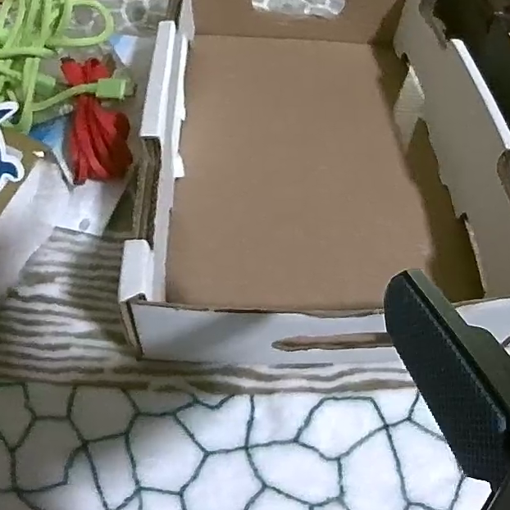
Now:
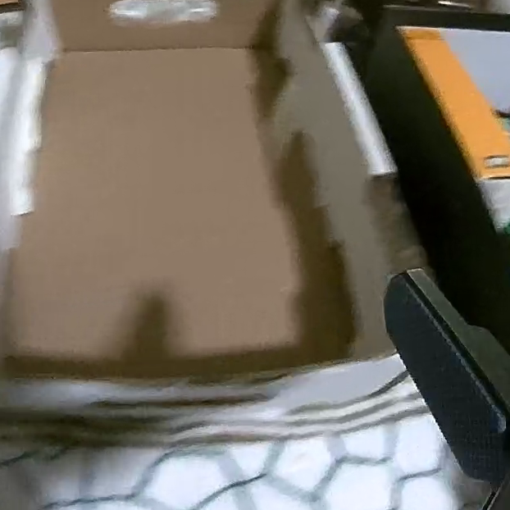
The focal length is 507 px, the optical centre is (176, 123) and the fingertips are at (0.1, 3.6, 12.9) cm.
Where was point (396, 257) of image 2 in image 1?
out of view
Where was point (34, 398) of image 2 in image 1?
[217, 341]
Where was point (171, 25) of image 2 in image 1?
[302, 18]
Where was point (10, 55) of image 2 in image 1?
[173, 27]
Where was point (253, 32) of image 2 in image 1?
[376, 29]
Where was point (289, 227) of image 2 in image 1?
[420, 200]
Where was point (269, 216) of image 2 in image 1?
[404, 190]
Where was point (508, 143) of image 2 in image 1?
out of view
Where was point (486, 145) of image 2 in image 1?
out of view
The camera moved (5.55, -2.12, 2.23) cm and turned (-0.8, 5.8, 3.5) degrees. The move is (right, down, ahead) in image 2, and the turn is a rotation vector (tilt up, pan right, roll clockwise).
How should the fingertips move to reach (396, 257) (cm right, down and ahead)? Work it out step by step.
In image 1: out of view, so can't triangulate
Estimated depth ≈ 18.2 cm
Right of the camera ≈ 8.7 cm
Down from the camera ≈ 5.3 cm
From the fingertips = (right, down, depth) - fingertips = (8.7, 5.3, 18.2) - (0.1, 3.6, 12.9) = (8.6, 1.7, 5.3) cm
Between the fingers? no
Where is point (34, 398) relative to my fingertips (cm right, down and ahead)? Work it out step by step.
In image 1: (217, 341)
Lens distortion: too large to triangulate
Estimated depth ≈ 16.5 cm
Right of the camera ≈ -5.3 cm
Down from the camera ≈ 10.4 cm
From the fingertips = (right, down, depth) - fingertips = (-5.3, 10.4, 16.5) - (0.1, 3.6, 12.9) = (-5.4, 6.8, 3.6) cm
Between the fingers? no
